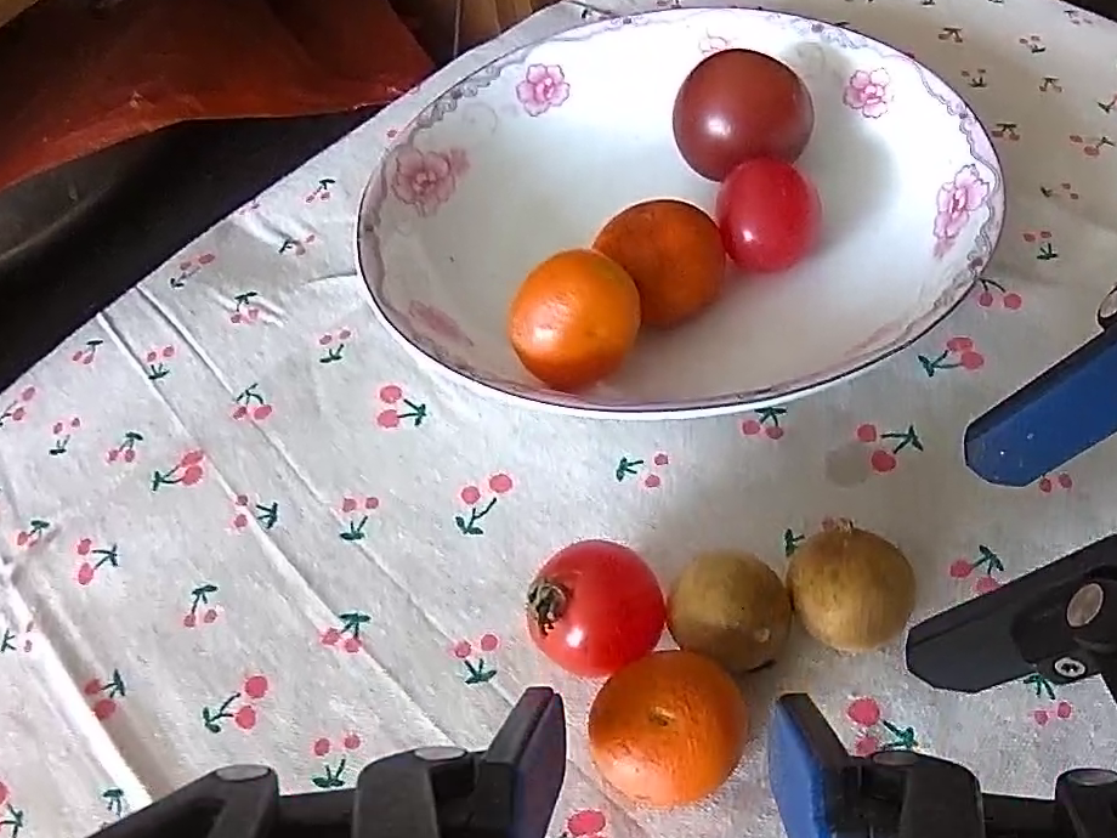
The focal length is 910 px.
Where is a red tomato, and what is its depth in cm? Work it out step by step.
Location: (597, 610)
Endpoints: (541, 648), (648, 568)
Size in pixels = sqrt((648 - 541)^2 + (648 - 568)^2) = 134 px
Physical size: about 2.6 cm
Depth = focal length * physical size / size in pixels = 910 * 2.6 / 134 = 17.7 cm
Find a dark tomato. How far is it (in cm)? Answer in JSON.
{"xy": [738, 105], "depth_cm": 23.5}
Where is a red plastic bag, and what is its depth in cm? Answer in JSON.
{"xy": [239, 12], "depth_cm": 34.9}
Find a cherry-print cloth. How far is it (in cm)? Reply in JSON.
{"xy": [233, 527], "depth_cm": 21.5}
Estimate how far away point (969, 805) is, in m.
0.091
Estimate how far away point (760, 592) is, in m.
0.176
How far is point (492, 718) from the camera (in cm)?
18.5
